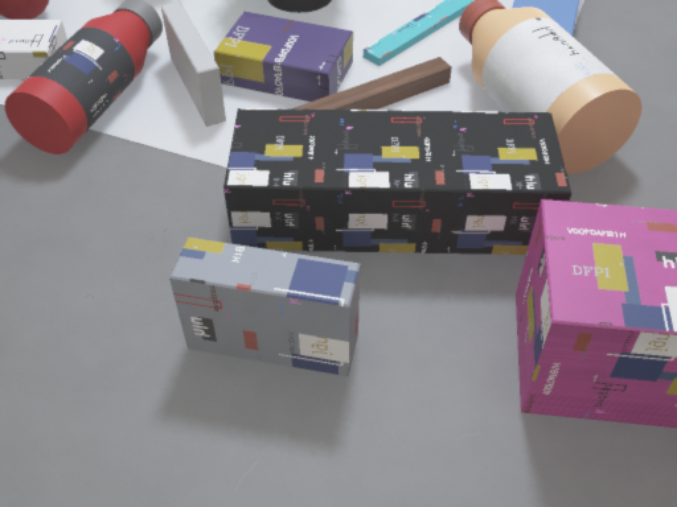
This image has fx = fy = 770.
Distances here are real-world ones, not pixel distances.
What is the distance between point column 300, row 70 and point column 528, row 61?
Approx. 13.1 cm.
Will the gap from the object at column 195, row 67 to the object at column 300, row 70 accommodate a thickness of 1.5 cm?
No.
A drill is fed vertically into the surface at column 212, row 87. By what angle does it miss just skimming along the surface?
Approx. 0°.
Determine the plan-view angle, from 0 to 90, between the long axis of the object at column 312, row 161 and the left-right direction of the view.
Approx. 1°.
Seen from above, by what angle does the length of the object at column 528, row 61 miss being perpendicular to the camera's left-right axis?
Approx. 23°.
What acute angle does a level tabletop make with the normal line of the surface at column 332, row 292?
Approx. 90°.
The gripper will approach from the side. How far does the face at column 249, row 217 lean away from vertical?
Approx. 0°.
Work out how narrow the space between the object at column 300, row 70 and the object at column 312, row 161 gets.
Approx. 5.9 cm.
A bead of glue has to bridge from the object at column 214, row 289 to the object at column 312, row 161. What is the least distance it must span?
Approx. 3.8 cm.
